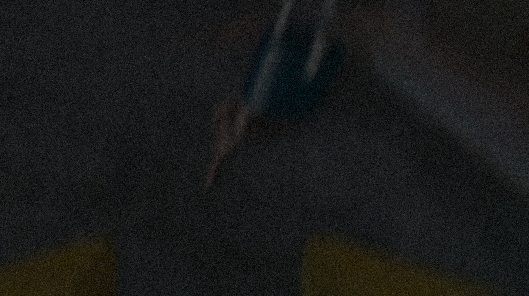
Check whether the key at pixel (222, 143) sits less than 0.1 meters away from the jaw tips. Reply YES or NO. YES.
